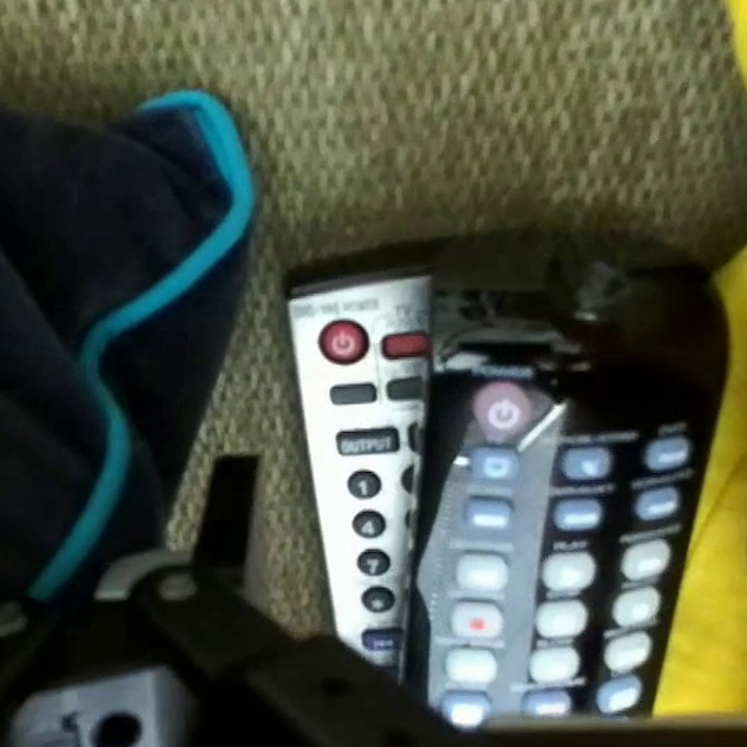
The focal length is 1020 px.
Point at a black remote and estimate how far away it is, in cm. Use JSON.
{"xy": [576, 383], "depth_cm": 15.2}
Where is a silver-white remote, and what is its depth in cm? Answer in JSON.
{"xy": [360, 296], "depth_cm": 17.8}
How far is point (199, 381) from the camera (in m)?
0.167
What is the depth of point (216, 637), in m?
0.106
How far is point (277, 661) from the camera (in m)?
0.096
